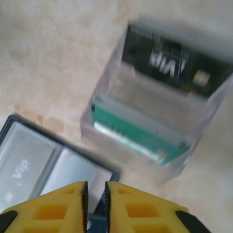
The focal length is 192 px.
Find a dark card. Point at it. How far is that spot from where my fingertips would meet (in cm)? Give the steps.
Where the fingertips would meet: at (96, 190), depth ≈ 9.3 cm
Dark card: at (178, 58), depth ≈ 16.1 cm
Ahead = object depth − fingertip depth = 16.1 − 9.3 = 6.8 cm
Right of the fingertips ≈ 6.9 cm
Down from the fingertips ≈ -8.6 cm
Total distance = √(ahead² + right² + down²) = √(6.8² + 6.9² + (-8.6)²) = 13.0 cm
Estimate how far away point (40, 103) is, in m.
0.246
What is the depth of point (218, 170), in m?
0.199
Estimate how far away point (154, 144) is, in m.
0.177
